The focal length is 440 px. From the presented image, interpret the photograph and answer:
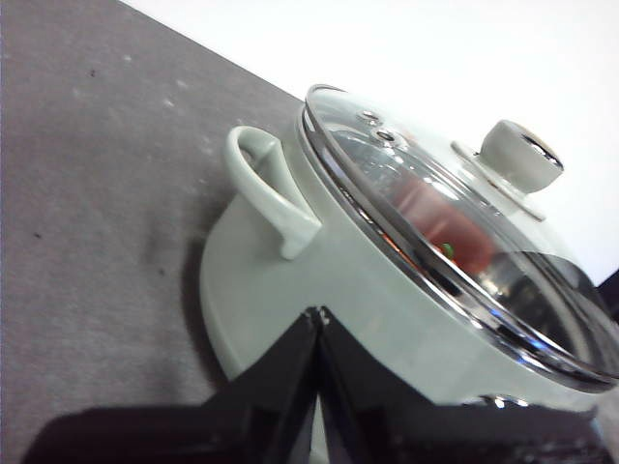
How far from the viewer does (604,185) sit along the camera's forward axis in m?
1.25

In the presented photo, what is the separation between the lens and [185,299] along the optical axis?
0.29 meters

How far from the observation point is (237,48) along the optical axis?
28.99 inches

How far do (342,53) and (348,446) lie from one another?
79.9 cm

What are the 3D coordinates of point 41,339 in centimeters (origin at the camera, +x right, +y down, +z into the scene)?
(-13.4, 5.2, 21.4)

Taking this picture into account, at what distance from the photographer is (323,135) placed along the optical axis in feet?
0.72

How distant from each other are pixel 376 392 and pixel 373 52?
32.01 inches

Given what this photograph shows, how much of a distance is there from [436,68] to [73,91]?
2.230ft

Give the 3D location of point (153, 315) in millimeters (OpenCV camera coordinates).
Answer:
(-97, 50, 263)

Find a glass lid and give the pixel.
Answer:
(455, 251)

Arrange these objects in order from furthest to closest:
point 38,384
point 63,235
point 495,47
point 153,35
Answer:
point 495,47 > point 153,35 > point 63,235 > point 38,384

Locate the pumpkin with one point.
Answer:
(440, 220)

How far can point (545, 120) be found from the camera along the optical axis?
3.372 feet

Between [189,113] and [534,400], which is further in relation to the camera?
[189,113]

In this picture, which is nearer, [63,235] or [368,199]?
[368,199]

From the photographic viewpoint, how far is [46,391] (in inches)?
7.81

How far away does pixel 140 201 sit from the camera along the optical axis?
33.2 cm

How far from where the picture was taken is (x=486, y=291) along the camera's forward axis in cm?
17.9

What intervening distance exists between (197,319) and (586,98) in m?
1.07
